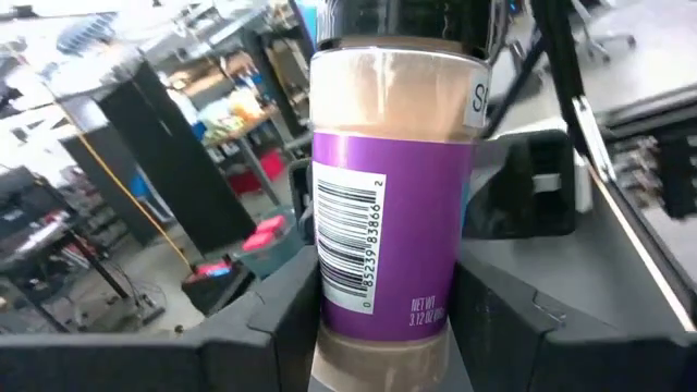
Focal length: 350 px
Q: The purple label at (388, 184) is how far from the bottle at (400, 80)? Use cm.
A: about 2.2 centimetres
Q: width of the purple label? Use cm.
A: about 3.5 centimetres
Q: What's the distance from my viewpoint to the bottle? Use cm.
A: about 7.1 centimetres
